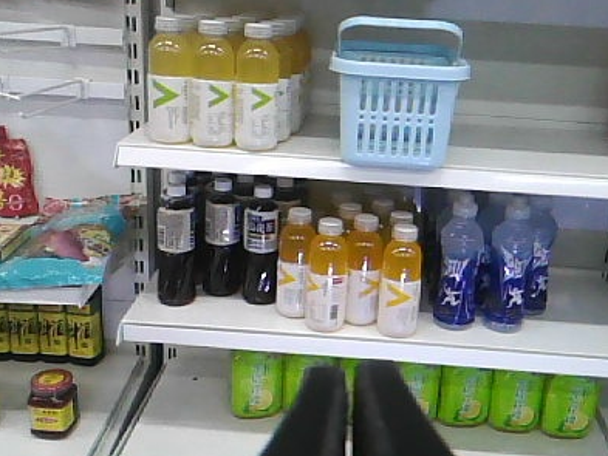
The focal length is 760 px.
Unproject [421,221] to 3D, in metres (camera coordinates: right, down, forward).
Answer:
(0.211, -0.010, 1.366)

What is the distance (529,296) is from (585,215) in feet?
0.890

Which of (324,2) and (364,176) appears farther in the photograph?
(324,2)

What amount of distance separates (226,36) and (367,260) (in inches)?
16.15

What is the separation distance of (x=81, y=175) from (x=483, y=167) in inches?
32.09

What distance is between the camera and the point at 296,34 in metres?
1.259

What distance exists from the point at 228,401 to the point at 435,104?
2.454ft

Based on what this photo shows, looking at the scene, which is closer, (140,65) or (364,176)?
(364,176)

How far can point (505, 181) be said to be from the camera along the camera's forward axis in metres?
1.120

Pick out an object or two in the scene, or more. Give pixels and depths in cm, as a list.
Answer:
- basket (398, 95): 105.6 cm

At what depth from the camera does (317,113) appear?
1.449m

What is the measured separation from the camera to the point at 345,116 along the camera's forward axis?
3.551 ft

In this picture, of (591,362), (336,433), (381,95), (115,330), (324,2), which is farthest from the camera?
(115,330)

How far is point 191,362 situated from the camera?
1.618 metres

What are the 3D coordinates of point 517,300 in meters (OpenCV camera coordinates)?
(0.355, 0.122, 1.259)

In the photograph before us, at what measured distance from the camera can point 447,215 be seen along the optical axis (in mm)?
1289

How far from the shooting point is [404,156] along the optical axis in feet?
3.580

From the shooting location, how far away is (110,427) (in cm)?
141.3
